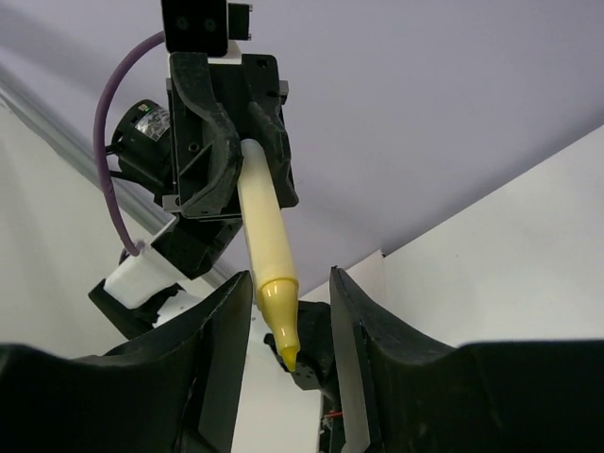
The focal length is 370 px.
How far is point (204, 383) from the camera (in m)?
0.079
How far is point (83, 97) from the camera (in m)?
0.622
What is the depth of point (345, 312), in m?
0.099
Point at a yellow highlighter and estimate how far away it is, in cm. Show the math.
Location: (274, 269)
Edge pixels: (250, 258), (290, 251)
Size in the image = √((290 - 250)² + (258 - 251)²) = 41 px
Real size ≈ 1.4 cm
Distance = focal length × real size / size in the image = 370 × 1.4 / 41 = 12.6 cm
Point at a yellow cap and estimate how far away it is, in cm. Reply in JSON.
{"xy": [277, 296], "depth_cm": 12.0}
